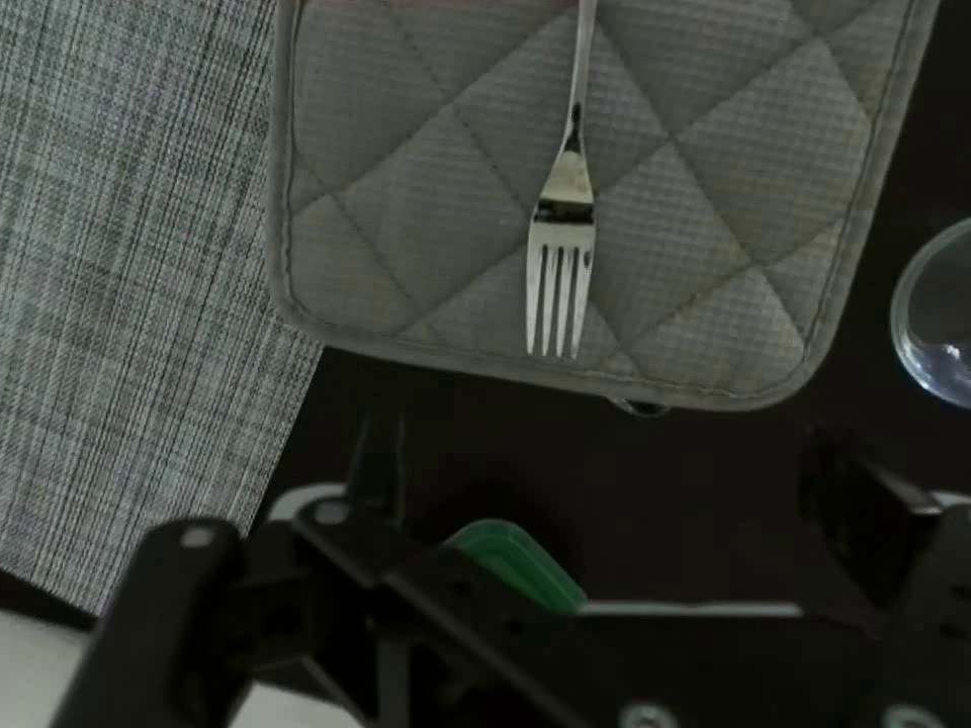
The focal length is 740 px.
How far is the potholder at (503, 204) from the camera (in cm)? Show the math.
Physical size ≈ 20.8 cm
Opposite edges: (271, 204), (874, 204)
Size in pixels = 874 - 271 = 603 px
Depth = focal length × physical size / size in pixels = 740 × 20.8 / 603 = 25.5 cm
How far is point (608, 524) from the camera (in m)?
0.408
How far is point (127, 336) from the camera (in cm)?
39.5
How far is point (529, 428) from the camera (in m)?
0.396
